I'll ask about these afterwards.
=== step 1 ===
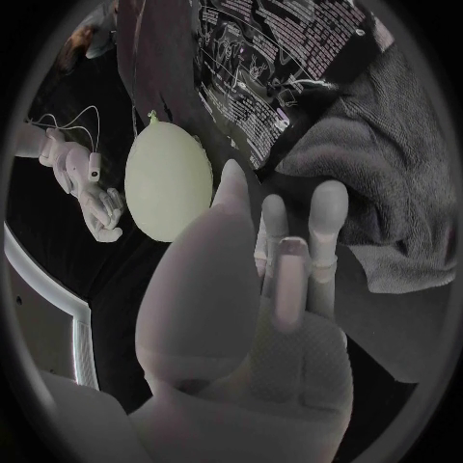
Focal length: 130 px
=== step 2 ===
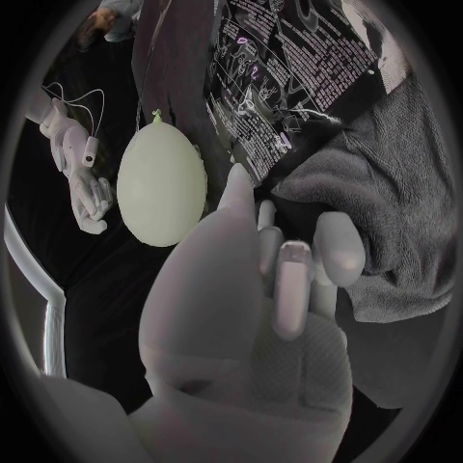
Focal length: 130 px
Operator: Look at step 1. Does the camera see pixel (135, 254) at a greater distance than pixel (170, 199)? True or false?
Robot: true
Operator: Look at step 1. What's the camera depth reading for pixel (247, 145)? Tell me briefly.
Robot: Pixel (247, 145) appears at a camera distance of 12.1 cm.
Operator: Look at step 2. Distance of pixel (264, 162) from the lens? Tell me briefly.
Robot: The camera's distance to pixel (264, 162) comes out to 11.0 cm.
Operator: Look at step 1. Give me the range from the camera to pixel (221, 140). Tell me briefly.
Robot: The distance from the camera to pixel (221, 140) is 16.6 cm.
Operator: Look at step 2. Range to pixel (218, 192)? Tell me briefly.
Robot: The z-distance from the camera to pixel (218, 192) is 22.8 cm.
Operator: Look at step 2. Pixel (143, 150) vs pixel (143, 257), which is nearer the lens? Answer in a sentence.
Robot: Of pixel (143, 257) and pixel (143, 150), the one nearer the lens is pixel (143, 150).
